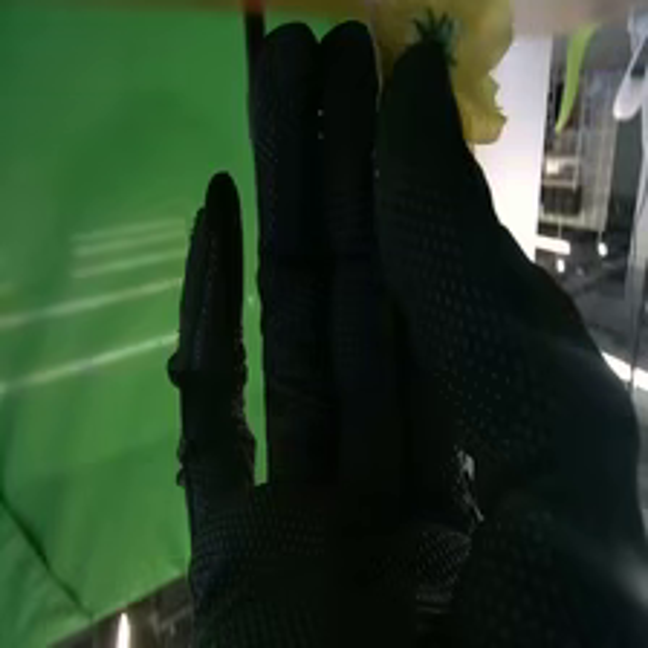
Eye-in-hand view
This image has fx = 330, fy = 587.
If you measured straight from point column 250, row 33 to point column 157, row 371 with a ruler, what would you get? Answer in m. 1.004 m.
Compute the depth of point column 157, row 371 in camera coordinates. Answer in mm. 1159 mm.
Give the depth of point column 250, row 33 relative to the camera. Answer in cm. 34.7 cm.
